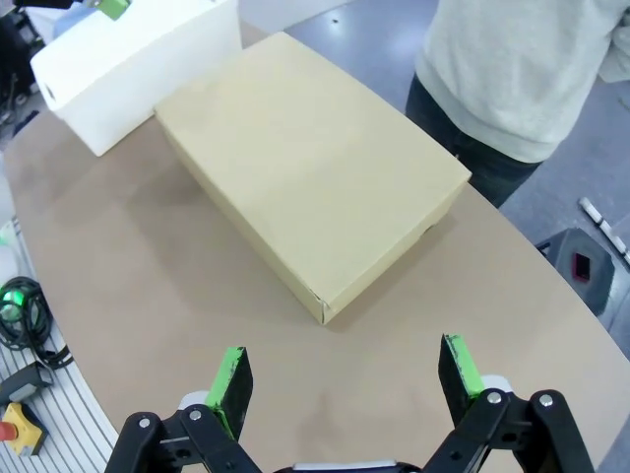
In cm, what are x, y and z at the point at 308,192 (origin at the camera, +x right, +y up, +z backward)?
(-0.5, 5.3, -35.3)

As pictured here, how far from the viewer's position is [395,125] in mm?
380

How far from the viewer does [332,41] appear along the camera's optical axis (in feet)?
6.58

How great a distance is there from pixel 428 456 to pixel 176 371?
1.072 feet

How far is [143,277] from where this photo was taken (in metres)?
0.45

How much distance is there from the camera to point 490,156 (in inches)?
23.85

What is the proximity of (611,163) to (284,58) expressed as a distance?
211.5cm

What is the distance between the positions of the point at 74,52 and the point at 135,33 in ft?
0.45

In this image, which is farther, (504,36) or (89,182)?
(89,182)

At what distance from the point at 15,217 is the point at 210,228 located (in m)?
0.61

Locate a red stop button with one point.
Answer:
(18, 429)

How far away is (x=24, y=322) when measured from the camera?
505mm

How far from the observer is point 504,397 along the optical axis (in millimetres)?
94

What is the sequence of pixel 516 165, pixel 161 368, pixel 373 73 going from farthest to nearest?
pixel 373 73, pixel 516 165, pixel 161 368

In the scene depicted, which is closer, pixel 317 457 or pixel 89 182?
pixel 317 457

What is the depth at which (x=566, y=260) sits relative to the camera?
3.027ft

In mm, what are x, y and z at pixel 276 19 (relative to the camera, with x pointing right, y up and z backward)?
(-256, 1554, -2100)

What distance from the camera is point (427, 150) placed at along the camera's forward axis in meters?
0.37
